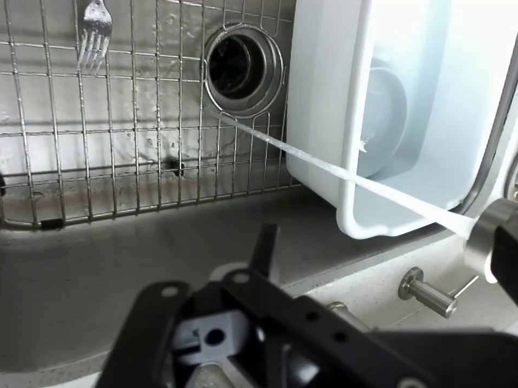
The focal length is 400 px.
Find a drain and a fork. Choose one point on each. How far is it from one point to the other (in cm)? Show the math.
Drain: pixel (244, 81), depth ≈ 57.5 cm
Fork: pixel (97, 22), depth ≈ 39.0 cm
Offset across the image ≈ 11.3 cm
Depth offset = 57.5 - 39.0 = 18.5 cm
Distance = sqrt(offset across the image^2 + depth offset^2) = sqrt(11.3^2 + 18.5^2) = 21.7 cm
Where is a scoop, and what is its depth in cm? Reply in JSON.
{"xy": [457, 222], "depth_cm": 26.4}
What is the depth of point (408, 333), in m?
0.10
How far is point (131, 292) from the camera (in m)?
0.39
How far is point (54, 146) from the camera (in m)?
0.42
